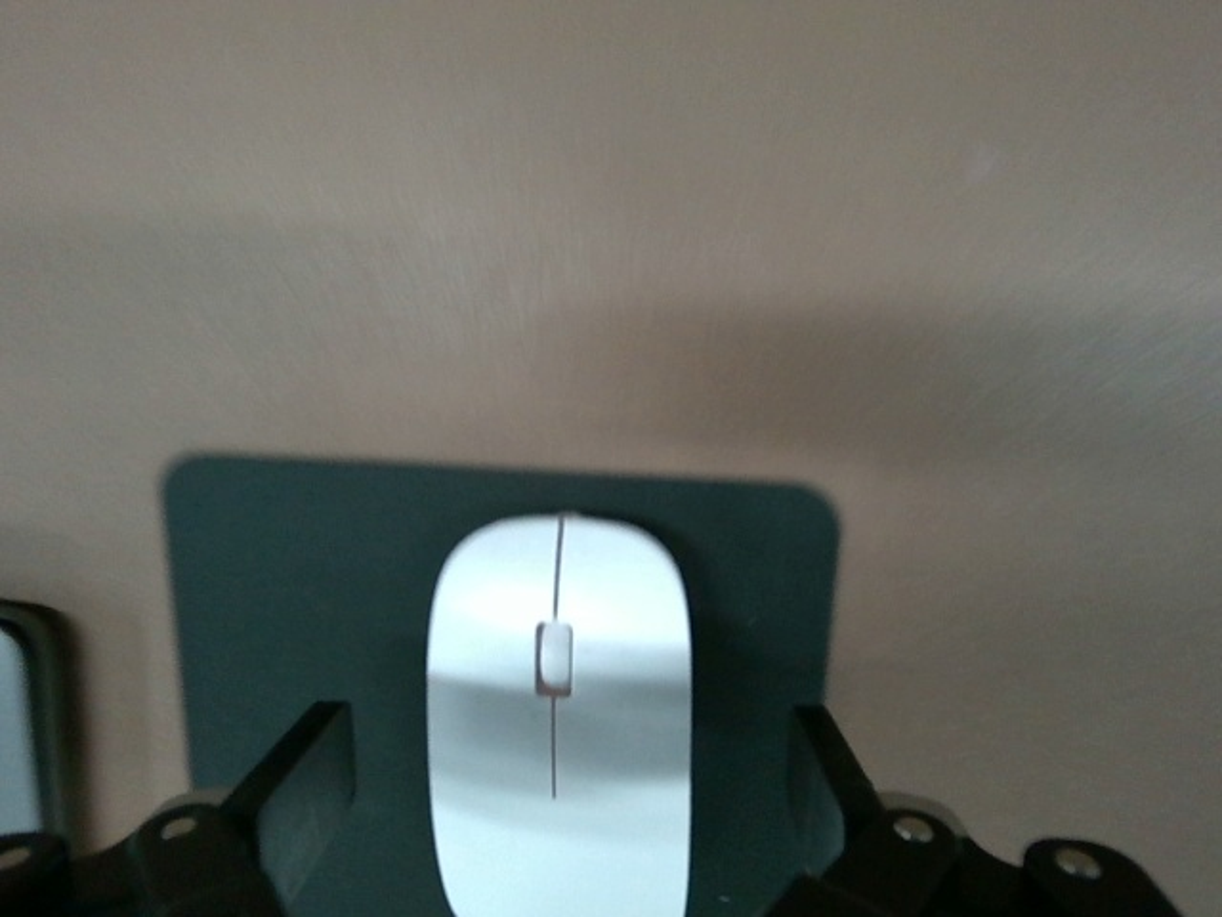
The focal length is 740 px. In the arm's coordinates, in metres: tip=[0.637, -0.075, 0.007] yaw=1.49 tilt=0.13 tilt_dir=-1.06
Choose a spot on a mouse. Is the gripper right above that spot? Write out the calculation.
Mouse: at (556, 717)
Spot straight below the gripper: (570, 746)
Offset right in the picture: about -0.001 m
Offset up in the picture: about 0.011 m
Picture right, in the arm's axes = (cos(yaw), sin(yaw)) = (cos(1.49), sin(1.49)) = (0.081, 0.997)
Picture up, in the arm's axes = (-sin(yaw), cos(yaw)) = (-0.997, 0.081)
Move = offset right * picture right + offset up * picture up = -0.001 * (0.081, 0.997) + 0.011 * (-0.997, 0.081) = (-0.011, 0.000) m
Goal = tip + move = (0.637, -0.075) + (-0.011, 0.000) = (0.626, -0.075) m
Length of the move = sqrt((-0.011)^2 + 0.000^2) = 0.011 m
Lined up (within 0.02 m)? 0.011 < 0.02, so yes
